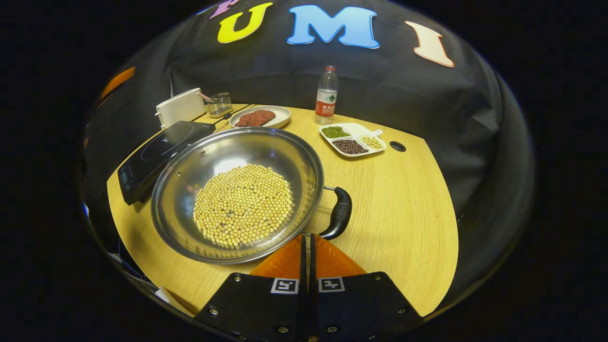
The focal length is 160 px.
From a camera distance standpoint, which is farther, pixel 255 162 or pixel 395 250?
pixel 255 162

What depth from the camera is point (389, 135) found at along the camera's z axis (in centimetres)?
43.5

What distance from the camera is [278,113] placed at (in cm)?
50.0

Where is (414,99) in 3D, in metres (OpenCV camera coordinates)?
(0.384, -0.296, 0.362)

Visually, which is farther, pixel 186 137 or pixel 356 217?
pixel 186 137

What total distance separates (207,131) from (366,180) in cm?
42.4

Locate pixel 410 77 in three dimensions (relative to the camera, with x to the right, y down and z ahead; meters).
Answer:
(0.357, -0.371, 0.312)

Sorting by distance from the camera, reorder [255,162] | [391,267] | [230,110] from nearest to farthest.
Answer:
[391,267] → [255,162] → [230,110]

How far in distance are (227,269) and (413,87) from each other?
2.310ft

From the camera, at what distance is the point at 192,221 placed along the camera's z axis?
7.13 inches

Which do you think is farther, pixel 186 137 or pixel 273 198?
pixel 186 137

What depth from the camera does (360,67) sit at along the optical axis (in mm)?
371

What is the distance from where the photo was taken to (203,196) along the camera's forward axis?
8.64 inches

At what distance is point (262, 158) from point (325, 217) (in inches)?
6.43

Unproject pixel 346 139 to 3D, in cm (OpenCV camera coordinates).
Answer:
(10.6, -10.2, 37.2)

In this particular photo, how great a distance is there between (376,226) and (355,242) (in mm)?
48

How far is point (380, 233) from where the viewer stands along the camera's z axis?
0.197m

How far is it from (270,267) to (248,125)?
0.435 meters

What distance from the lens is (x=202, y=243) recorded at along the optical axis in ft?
0.492

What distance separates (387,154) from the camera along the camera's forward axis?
0.352 m

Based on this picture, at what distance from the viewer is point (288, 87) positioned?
1.713 ft

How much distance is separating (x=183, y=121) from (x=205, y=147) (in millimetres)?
311

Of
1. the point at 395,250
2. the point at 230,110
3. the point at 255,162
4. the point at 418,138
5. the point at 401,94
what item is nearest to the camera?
the point at 395,250
